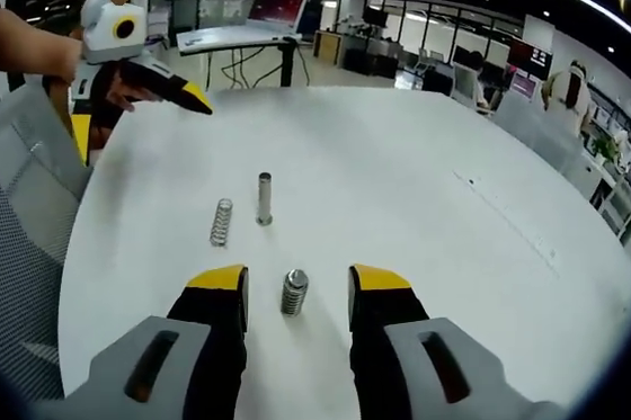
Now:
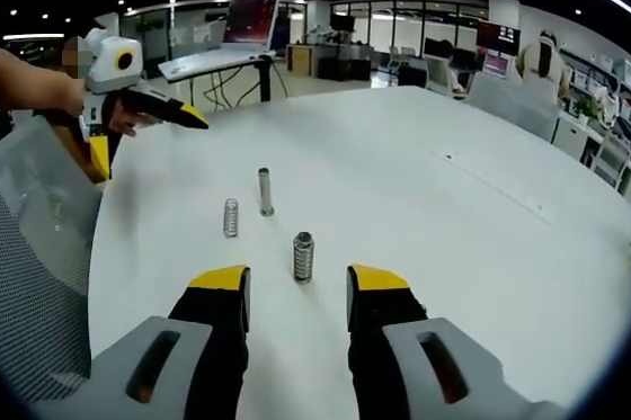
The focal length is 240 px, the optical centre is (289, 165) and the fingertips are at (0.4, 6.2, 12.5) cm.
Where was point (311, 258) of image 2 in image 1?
[302, 297]
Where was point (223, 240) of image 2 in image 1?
[209, 248]
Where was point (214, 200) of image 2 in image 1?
[208, 197]
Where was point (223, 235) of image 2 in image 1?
[209, 242]
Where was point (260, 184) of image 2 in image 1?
[260, 190]
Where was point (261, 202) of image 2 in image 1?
[259, 209]
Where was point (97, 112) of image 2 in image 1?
[87, 84]
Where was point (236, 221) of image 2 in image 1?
[227, 226]
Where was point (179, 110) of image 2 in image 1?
[181, 90]
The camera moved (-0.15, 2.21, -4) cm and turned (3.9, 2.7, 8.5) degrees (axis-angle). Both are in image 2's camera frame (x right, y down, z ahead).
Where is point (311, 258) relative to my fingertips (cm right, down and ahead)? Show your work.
Match in image 1: (302, 297)
Lens distortion: too large to triangulate
Depth by eye ≈ 18.8 cm
Right of the camera ≈ 1.8 cm
Down from the camera ≈ 7.7 cm
From the fingertips = (right, down, depth) − fingertips = (1.8, 7.7, 18.8) − (0.4, 6.2, 12.5) = (1.4, 1.5, 6.3) cm
Would the fingertips close on that exact spot? no
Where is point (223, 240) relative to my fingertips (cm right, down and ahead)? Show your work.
Match in image 1: (209, 248)
Lens distortion: small
Without the rotation = (209, 248) rotated by (-3.9, -2.7, -8.5) degrees = (209, 281)
Disparity in y = 281 − 240 = 41 px
Pixels from centre = 281 − 165 = 116 px
Depth = (focal length × move down − pixels from centre × move ahead) ÷ disparity = (240 × 2.21 − 116 × (-4)) ÷ 41 = (530.4 − (-464)) ÷ 41 = 994.4 ÷ 41 = 24.3 cm
Right of the camera ≈ -7.0 cm
Down from the camera ≈ 8.0 cm
From the fingertips = (right, down, depth) − fingertips = (-7.0, 8.0, 24.3) − (0.4, 6.2, 12.5) = (-7.4, 1.8, 11.8) cm
Would the fingertips close on that exact spot? no
